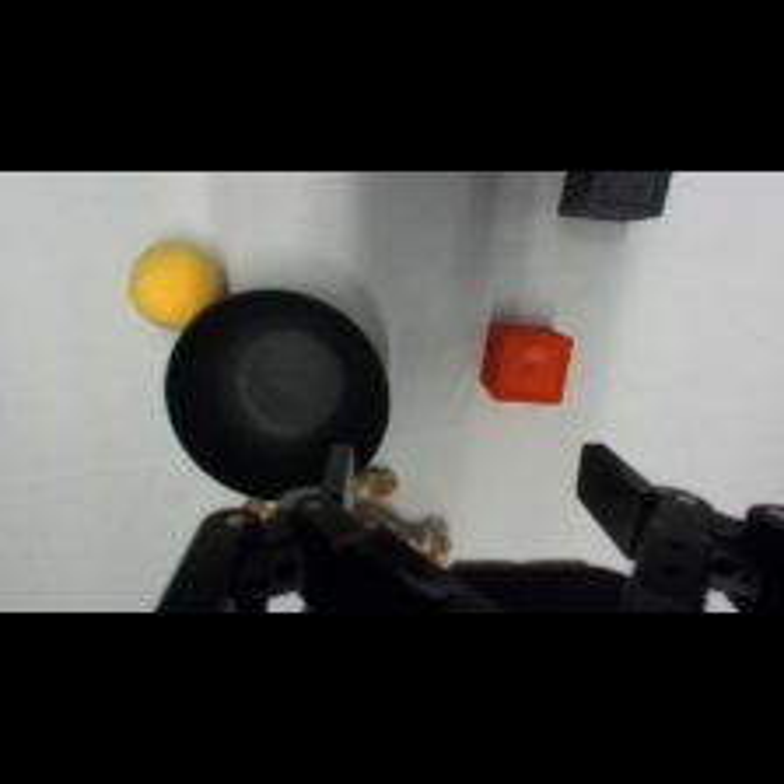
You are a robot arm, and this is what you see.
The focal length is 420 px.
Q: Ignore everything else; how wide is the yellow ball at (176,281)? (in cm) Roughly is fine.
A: Around 6 cm.
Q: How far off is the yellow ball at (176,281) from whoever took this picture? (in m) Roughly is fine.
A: Around 0.31 m.
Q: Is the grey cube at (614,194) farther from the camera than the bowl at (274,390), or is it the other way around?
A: The bowl.
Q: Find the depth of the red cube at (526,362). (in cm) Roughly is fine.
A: Around 33 cm.
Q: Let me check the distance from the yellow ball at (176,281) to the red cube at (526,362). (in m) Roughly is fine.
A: Around 0.27 m.
